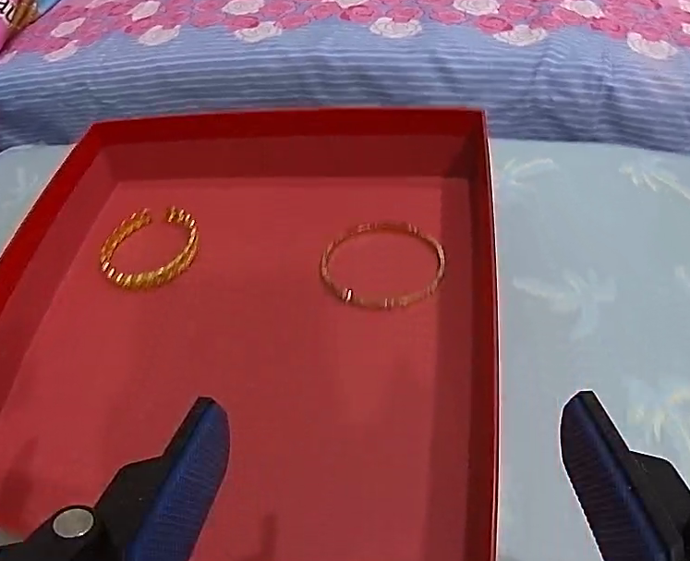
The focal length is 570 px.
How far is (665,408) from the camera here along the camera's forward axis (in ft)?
0.695

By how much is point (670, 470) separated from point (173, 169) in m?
0.324

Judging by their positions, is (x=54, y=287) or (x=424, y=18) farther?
(x=424, y=18)

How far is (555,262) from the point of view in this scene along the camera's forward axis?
27.0cm

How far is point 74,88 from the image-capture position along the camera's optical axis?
42.3 cm

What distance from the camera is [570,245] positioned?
277 mm

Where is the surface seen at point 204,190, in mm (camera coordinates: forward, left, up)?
(338, 86, 54)

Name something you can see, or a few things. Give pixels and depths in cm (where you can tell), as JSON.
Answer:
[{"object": "chunky gold open bangle", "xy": [151, 251]}, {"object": "thin rose-gold bangle", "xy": [384, 262]}, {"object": "shallow red tray", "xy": [24, 270], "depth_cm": 27.2}]

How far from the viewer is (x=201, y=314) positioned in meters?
0.279

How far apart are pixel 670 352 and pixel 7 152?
19.81 inches

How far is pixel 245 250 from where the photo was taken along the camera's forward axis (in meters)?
0.303

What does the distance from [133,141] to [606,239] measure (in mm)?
280

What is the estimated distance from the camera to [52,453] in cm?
23.4

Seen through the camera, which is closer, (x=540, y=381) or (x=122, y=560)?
(x=122, y=560)

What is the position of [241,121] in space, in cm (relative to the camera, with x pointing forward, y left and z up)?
(31.0, 5.9, 8.8)

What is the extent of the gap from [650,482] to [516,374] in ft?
0.516

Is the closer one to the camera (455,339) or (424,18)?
(455,339)

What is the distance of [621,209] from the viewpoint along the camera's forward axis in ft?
0.951
